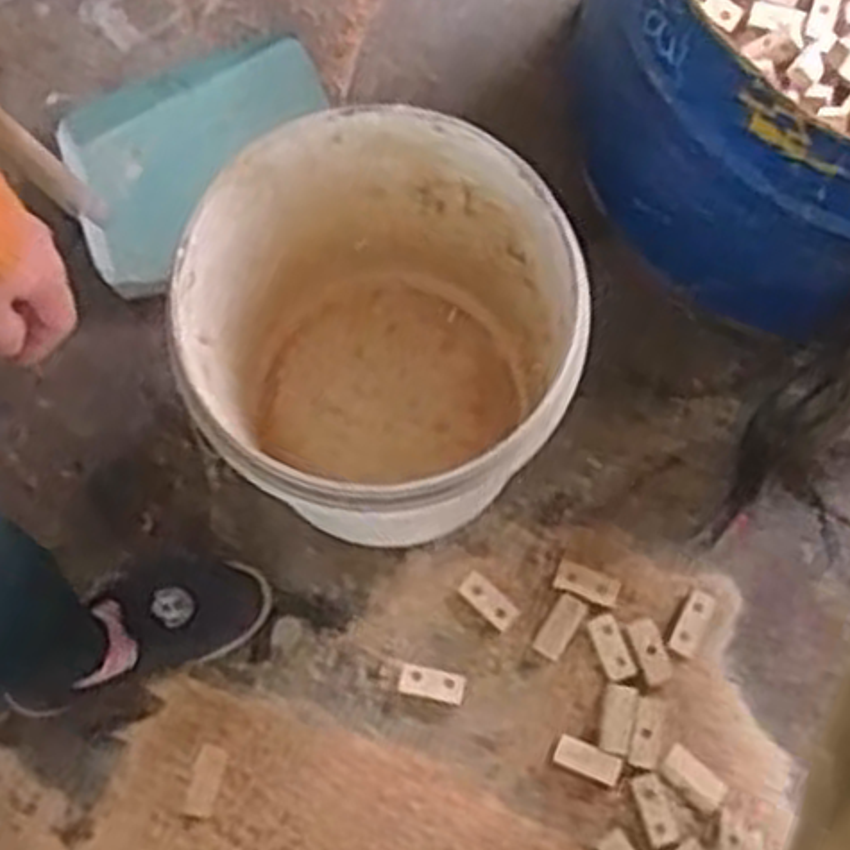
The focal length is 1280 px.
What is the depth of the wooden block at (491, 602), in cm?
122.6
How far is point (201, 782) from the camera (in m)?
1.16
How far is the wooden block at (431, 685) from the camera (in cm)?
119.9
